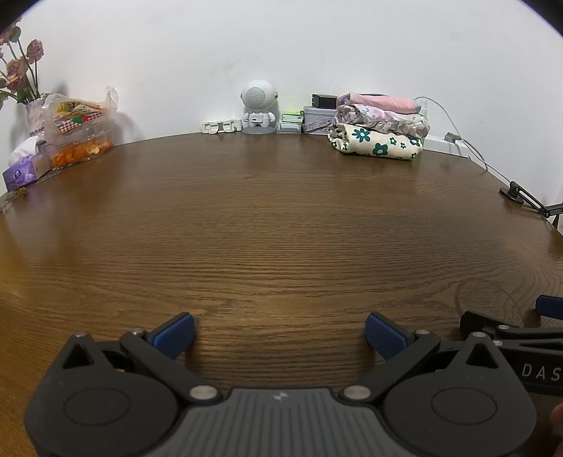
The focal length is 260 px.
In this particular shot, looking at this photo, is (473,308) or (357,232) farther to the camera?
(357,232)

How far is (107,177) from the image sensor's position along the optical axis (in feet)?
1.257

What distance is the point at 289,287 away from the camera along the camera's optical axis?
18.3cm

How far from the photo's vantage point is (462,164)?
49.6cm

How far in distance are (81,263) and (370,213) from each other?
0.999 ft

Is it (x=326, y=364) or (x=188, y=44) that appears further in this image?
(x=188, y=44)

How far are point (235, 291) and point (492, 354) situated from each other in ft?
0.515

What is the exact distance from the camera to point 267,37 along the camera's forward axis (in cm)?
48.6

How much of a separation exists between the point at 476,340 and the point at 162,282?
19.8 centimetres

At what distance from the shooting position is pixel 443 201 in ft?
1.011

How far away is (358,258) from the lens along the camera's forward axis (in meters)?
0.209

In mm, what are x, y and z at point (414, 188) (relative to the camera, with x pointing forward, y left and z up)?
(335, -193, 98)

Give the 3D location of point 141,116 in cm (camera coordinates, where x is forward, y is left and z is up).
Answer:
(61.7, 41.8, 41.7)

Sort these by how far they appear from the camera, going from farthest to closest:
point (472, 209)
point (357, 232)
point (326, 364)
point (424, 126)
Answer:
point (424, 126) → point (472, 209) → point (357, 232) → point (326, 364)

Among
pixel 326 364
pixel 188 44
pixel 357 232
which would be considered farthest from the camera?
pixel 188 44

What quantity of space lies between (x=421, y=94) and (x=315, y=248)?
25.39 inches

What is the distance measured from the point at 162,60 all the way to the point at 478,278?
2.725 ft

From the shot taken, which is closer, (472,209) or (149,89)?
(472,209)

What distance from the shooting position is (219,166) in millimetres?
384

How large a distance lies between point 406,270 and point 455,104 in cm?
68.6

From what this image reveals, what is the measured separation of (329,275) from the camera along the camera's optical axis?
19.3 centimetres

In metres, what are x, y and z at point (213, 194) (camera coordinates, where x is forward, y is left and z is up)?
(0.303, 0.083, 0.074)

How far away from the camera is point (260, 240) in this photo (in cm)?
22.7
